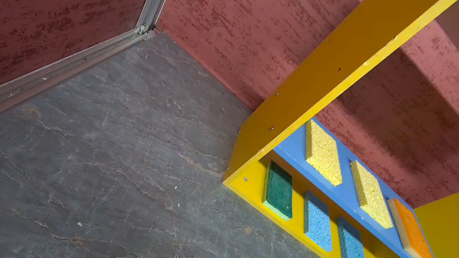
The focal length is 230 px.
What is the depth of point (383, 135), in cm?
64.5
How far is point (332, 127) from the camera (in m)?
0.674
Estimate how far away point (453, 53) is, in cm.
49.9
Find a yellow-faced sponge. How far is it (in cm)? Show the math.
Pixel: (369, 191)
Opposite edges: (357, 161), (380, 224)
Size in pixels = √((380 − 357)² + (224 − 161)²) = 67 px
Physical size ≈ 13.1 cm
Distance = focal length × physical size / size in pixels = 230 × 13.1 / 67 = 45.0 cm
